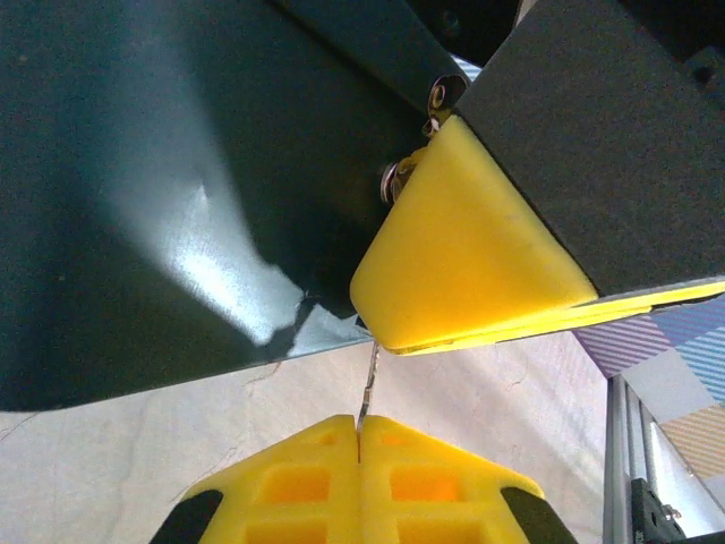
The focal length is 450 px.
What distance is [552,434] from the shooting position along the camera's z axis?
0.36 m

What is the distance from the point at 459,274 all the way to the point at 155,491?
12.9 cm

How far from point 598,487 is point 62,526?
39.2 centimetres

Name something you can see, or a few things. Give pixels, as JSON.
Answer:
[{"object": "silvery fitting", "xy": [393, 179]}, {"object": "rectangular dark-blue metal tin", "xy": [170, 204]}]

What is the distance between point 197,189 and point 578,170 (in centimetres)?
5.7

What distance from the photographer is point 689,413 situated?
23.11 inches

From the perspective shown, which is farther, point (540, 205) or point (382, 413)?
point (382, 413)

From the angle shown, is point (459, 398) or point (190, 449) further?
point (459, 398)

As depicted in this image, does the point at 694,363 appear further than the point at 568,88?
Yes

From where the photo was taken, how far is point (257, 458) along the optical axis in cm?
7.3

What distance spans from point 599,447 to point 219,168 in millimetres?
465

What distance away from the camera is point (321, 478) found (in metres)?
0.07

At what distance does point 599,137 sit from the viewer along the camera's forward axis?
0.06m

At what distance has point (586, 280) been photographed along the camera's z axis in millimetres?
62

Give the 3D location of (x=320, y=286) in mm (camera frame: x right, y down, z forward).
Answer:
(-7, 3, 92)

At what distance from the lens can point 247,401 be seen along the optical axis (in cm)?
18.4

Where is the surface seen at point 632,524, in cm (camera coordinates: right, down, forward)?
(23.3, 21.1, 37.0)

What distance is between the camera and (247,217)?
0.08m
